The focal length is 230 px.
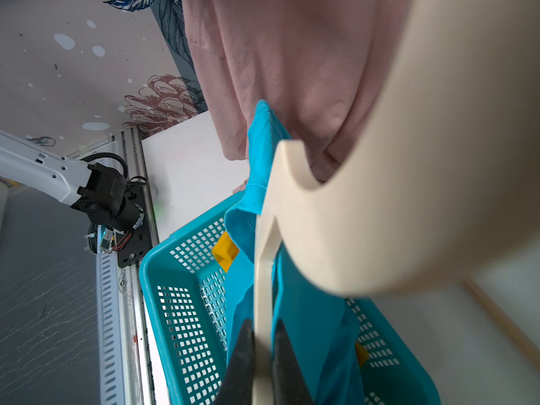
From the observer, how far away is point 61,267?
48.3 cm

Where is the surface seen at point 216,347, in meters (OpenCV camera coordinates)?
(-0.089, 0.225, 0.377)

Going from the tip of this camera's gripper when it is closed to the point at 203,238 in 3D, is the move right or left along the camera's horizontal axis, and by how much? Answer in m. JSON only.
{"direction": "left", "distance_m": 0.114}

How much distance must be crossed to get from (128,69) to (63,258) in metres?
0.457

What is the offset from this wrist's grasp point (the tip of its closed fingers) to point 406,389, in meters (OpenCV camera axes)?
(0.161, 0.153, 0.177)

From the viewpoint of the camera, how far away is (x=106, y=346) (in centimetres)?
40.2

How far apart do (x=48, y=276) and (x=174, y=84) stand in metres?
0.540

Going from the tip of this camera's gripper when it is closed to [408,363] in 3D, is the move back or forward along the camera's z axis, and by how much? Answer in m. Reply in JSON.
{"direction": "forward", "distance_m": 0.171}

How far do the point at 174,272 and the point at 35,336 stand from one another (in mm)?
316

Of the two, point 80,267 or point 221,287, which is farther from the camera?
point 80,267

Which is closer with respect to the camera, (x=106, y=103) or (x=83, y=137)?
(x=106, y=103)

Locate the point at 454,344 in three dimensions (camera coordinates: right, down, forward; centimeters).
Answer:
(27.3, 19.6, 35.2)

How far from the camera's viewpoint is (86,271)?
47.3cm

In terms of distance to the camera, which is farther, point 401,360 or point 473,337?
point 473,337

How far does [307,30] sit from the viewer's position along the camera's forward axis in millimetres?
295

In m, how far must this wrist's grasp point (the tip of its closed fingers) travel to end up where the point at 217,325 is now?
0.350

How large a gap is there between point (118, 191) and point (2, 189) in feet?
1.558

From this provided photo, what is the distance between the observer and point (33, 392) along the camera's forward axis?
1.248ft

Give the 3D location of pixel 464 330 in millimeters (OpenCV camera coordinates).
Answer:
(292, 180, 359)

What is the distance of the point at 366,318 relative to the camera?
30.0cm

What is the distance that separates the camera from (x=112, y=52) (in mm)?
527

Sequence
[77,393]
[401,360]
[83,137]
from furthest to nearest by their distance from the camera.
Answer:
[83,137]
[77,393]
[401,360]

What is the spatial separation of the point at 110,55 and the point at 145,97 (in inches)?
4.68

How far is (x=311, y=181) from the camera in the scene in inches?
2.24

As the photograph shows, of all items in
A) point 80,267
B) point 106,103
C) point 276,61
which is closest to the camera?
point 276,61

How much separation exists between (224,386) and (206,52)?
12.70 inches

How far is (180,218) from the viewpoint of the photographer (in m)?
0.509
